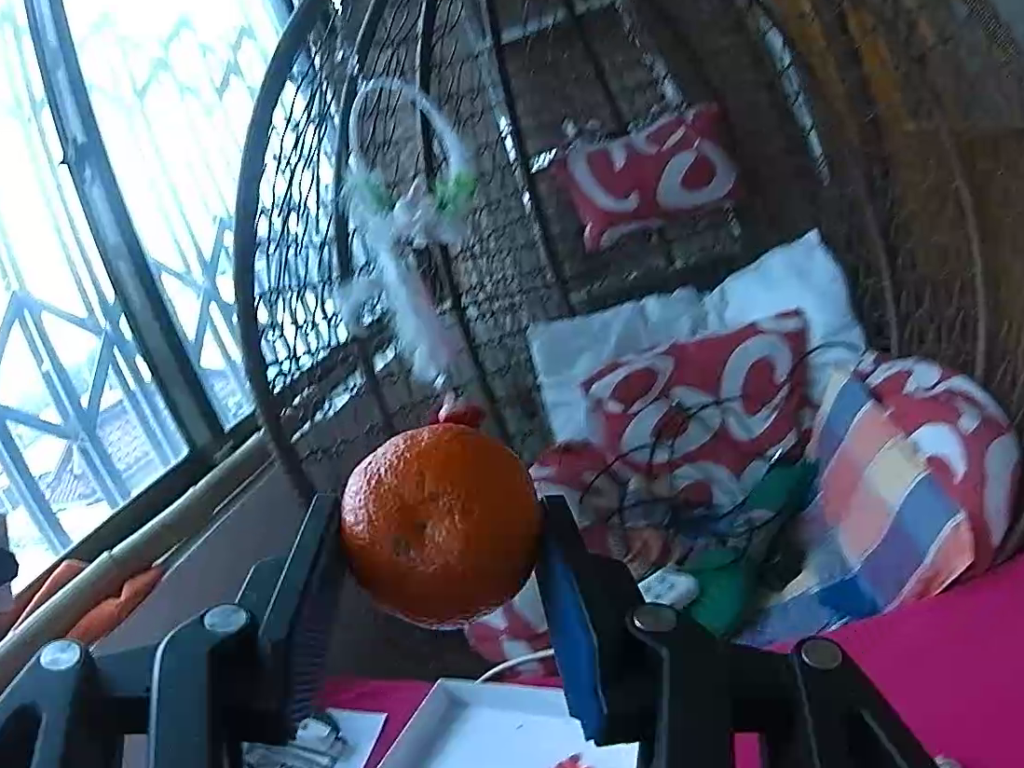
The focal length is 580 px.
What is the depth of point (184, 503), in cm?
70.8
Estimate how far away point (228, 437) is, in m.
0.884
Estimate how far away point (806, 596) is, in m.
0.511
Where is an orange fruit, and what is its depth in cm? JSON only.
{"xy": [442, 509], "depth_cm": 10.2}
